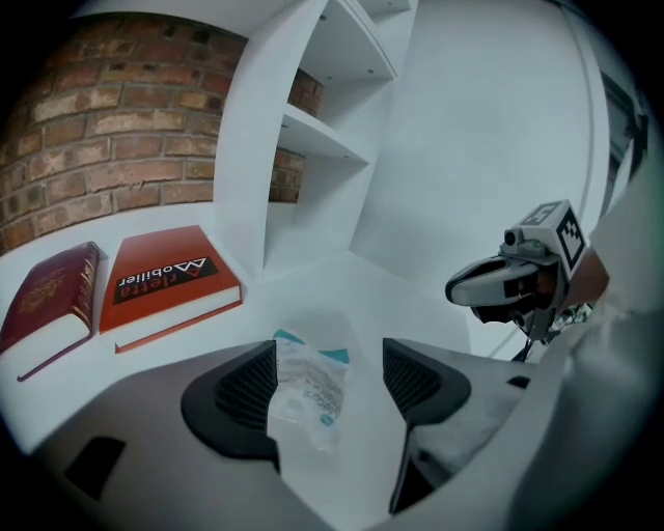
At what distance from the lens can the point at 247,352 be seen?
0.07 m

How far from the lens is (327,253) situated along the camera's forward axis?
15.50 inches

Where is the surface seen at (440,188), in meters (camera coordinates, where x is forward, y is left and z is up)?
(0.522, -0.440, 0.313)

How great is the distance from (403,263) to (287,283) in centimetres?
60.7

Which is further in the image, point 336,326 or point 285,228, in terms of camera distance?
point 285,228

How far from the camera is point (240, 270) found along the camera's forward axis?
253 mm

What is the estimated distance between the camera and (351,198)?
1.285 ft

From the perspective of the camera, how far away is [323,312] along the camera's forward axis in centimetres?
22.3

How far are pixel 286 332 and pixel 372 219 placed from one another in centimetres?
68.6

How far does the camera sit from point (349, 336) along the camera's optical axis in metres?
0.20

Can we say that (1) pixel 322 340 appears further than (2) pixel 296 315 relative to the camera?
No

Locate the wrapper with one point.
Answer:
(308, 390)

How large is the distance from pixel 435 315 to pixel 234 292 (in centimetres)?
36.0

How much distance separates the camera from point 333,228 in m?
0.45

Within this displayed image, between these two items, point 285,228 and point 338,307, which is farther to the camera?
point 285,228

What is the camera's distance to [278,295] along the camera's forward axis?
230mm

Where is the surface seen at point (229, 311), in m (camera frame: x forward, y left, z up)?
(0.177, 0.131, -0.060)

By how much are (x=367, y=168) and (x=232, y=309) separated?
406 mm
